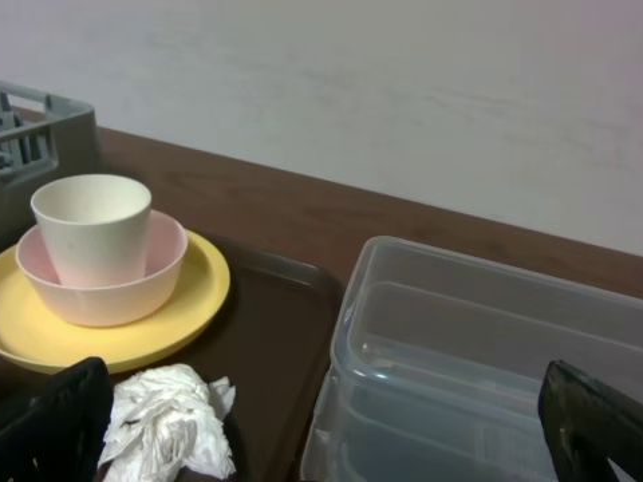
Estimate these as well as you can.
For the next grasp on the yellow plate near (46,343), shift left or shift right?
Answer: Left.
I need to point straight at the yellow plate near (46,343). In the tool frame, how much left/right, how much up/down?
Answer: 18.8cm left and 11.6cm down.
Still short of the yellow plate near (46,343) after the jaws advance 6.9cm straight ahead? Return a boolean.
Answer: True
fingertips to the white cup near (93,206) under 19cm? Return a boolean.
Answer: False
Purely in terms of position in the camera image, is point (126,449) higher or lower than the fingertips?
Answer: Lower.
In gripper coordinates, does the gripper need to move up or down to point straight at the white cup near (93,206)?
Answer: Down.
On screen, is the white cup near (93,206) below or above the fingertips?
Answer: Above.
